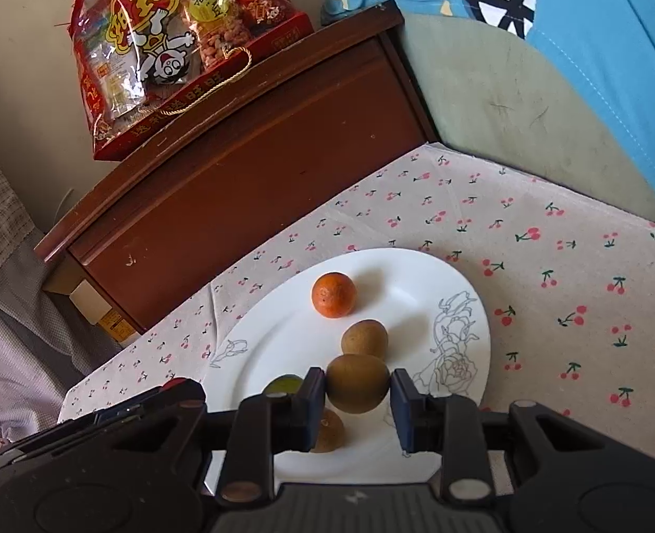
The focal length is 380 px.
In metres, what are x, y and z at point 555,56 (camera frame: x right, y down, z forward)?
(0.123, -0.119, 0.165)

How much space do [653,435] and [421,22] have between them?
13.98 inches

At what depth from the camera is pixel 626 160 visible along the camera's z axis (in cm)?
16.3

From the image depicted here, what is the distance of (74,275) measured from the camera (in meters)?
0.620

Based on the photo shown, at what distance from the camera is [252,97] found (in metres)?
0.350

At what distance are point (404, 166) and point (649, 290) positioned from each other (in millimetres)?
284

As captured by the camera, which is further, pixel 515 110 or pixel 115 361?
pixel 115 361

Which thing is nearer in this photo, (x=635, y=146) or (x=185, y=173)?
(x=635, y=146)

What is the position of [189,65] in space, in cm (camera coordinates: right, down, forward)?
(-20.6, -29.6, 49.3)

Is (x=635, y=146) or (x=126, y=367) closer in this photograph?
(x=635, y=146)

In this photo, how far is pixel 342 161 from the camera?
0.415m

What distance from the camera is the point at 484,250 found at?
247 millimetres

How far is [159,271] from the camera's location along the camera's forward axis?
0.432 meters

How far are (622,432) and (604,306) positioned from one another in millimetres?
73

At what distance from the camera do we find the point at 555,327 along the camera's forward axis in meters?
0.177

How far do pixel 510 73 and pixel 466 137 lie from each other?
0.138 m

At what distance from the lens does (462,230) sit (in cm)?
27.5

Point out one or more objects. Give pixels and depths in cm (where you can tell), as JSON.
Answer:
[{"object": "green fruit", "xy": [283, 384]}, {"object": "brown round fruit", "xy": [359, 384], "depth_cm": 13.2}]
